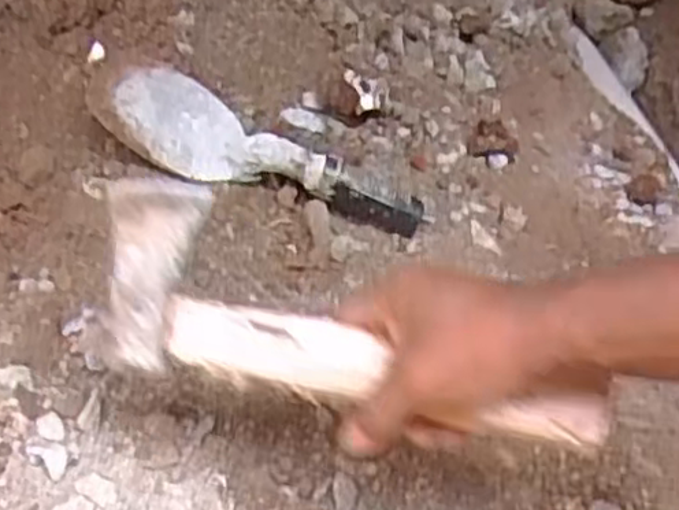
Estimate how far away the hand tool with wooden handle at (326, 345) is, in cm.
48.6
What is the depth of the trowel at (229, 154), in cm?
67.7
